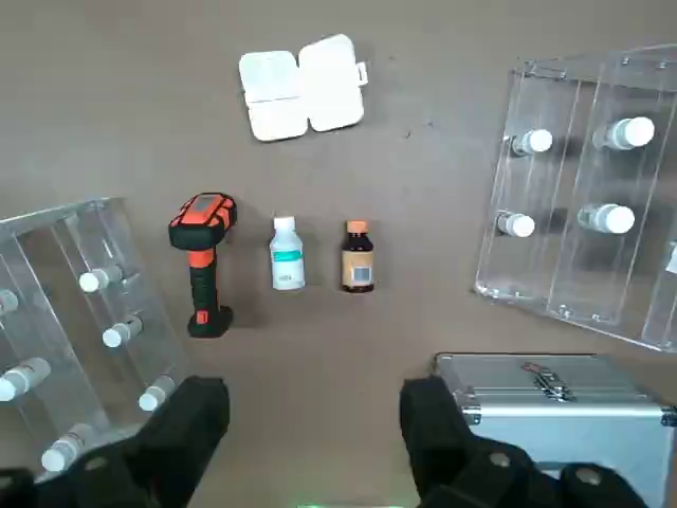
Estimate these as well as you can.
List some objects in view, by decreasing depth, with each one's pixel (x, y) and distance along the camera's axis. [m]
clear acrylic rack: [89, 348], 0.637 m
white plastic bottle: [157, 394], 0.595 m
white plastic bottle: [120, 333], 0.573 m
clear acrylic rack: [581, 230], 0.559 m
white plastic bottle: [96, 279], 0.556 m
brown glass bottle: [358, 249], 0.555 m
white plastic bottle: [286, 248], 0.555 m
white plastic bottle: [514, 224], 0.523 m
white plastic bottle: [8, 301], 0.518 m
white plastic bottle: [67, 449], 0.513 m
black orange handheld scanner: [203, 221], 0.511 m
white plastic bottle: [28, 375], 0.511 m
white plastic bottle: [538, 141], 0.502 m
silver metal case: [561, 410], 0.461 m
white plastic bottle: [606, 218], 0.449 m
white plastic bottle: [629, 133], 0.446 m

